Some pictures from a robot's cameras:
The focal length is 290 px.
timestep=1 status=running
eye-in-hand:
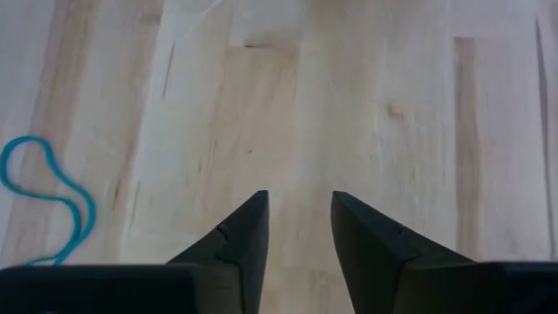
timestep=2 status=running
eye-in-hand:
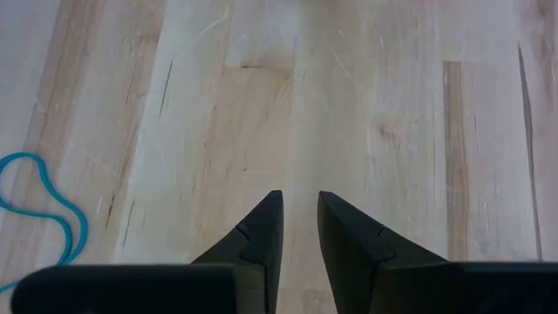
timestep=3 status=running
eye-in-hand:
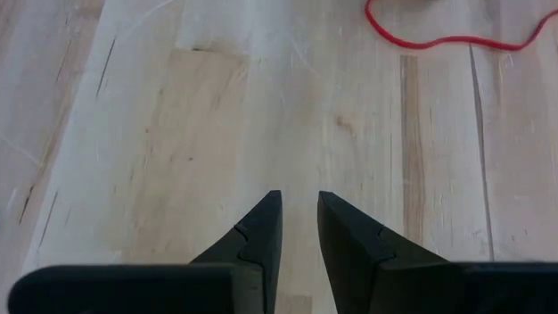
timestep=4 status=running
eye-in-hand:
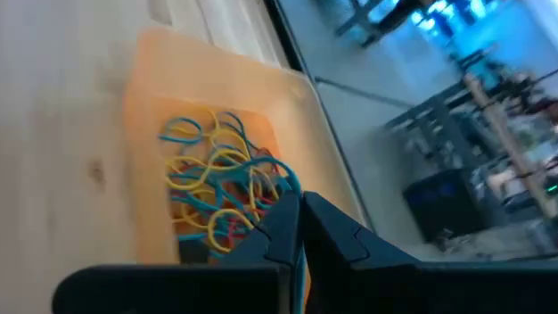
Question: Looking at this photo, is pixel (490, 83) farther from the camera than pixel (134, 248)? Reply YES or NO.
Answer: YES

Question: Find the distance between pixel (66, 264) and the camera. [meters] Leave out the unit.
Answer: 0.168

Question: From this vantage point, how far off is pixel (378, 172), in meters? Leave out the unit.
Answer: 2.451

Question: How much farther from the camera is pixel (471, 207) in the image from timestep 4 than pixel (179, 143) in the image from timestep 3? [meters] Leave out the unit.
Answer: 2.003

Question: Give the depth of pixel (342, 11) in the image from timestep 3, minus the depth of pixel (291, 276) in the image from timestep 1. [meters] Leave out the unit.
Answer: 0.028

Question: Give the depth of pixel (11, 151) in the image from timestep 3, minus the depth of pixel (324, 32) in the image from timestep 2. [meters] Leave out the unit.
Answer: -0.037

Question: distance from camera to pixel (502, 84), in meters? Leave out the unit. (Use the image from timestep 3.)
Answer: 0.170

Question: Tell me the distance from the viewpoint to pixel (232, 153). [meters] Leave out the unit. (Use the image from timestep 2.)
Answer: 0.167

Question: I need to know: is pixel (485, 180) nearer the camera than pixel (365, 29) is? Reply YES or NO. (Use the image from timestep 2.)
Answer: YES

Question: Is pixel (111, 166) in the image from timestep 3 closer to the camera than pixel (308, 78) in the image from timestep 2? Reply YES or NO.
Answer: YES

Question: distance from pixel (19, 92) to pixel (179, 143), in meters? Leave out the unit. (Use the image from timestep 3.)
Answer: 0.091

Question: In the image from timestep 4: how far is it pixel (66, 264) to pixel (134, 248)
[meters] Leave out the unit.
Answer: 0.038

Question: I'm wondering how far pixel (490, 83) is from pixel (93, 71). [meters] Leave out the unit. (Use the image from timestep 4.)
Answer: 3.058

